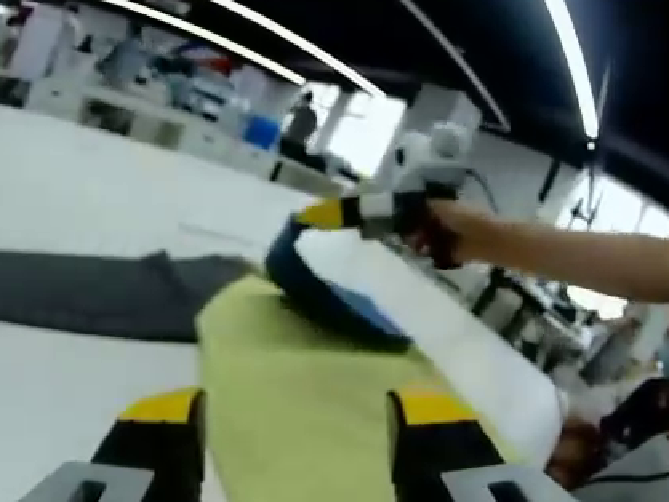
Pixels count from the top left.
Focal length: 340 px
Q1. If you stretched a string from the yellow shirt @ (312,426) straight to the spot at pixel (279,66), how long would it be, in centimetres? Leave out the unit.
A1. 682.5

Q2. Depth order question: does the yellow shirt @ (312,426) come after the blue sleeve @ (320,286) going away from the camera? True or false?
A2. false

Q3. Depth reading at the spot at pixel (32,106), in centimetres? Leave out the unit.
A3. 130.8

